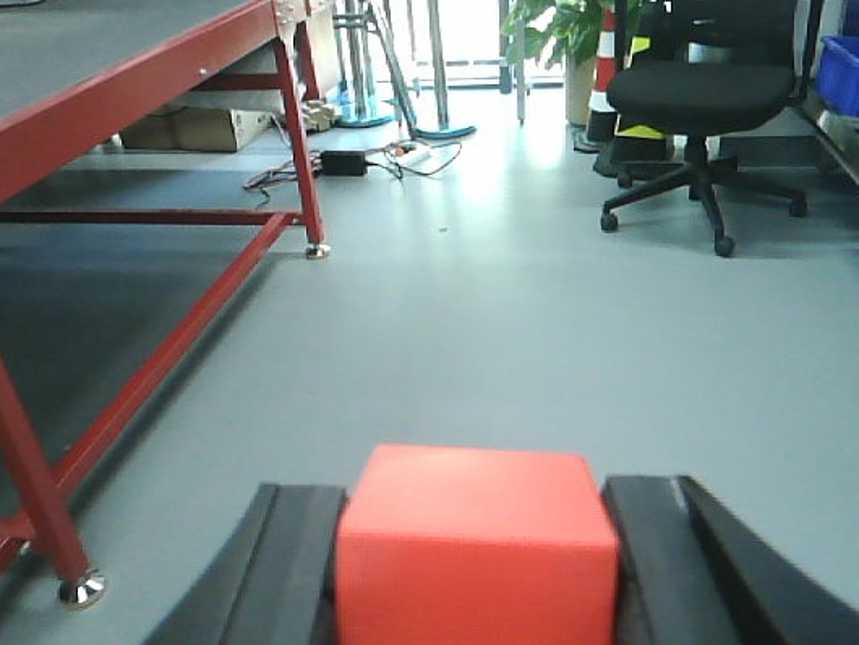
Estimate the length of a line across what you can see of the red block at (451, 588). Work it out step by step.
Real size ≈ 3.1 cm
Edges: (336, 588), (615, 588)
Size in the image = 615 - 336 = 279 px
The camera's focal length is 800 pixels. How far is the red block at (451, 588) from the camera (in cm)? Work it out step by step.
Depth = focal length · real size / size in the image = 800 · 3.1 / 279 = 8.9 cm
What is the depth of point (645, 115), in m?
2.253
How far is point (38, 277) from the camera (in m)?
2.506
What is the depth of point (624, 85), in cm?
233.7
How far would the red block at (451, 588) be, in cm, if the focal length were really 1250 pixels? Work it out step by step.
Depth = focal length · real size / size in the image = 1250 · 3.1 / 279 = 13.9 cm
